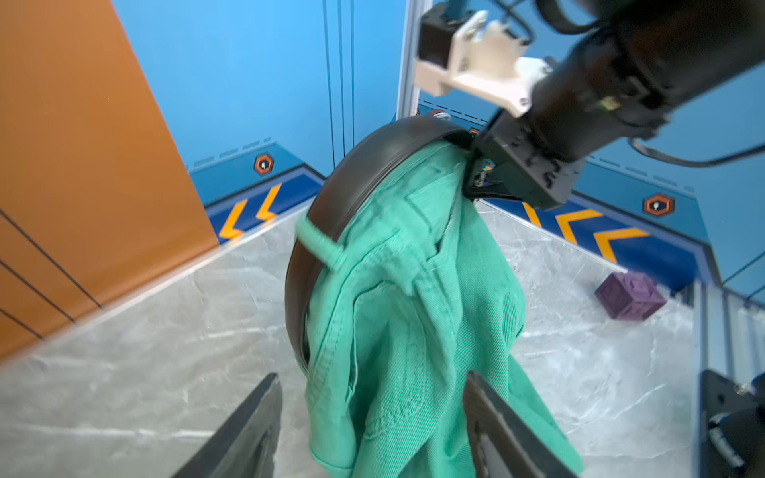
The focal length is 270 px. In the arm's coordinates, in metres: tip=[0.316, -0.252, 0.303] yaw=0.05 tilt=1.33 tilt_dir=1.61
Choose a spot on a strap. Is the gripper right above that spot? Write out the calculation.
Strap: at (386, 148)
Spot straight below the gripper: below the image
Gap right in the image ≈ 0.007 m
Gap up in the image ≈ 0.136 m
Image right, in the arm's axes = (cos(yaw), sin(yaw)) = (cos(0.05), sin(0.05)) = (0.999, 0.050)
Image up, in the arm's axes = (-sin(yaw), cos(yaw)) = (-0.050, 0.999)
Move = gap right × image right + gap up × image up = 0.007 × (0.999, 0.050) + 0.136 × (-0.050, 0.999) = (0.000, 0.136) m
Goal = tip + move = (0.316, -0.252) + (0.000, 0.136) = (0.316, -0.116) m
Distance to move = √(0.000² + 0.136²) = 0.136 m
Lined up (within 0.02 m)? 0.136 ≥ 0.02, so no
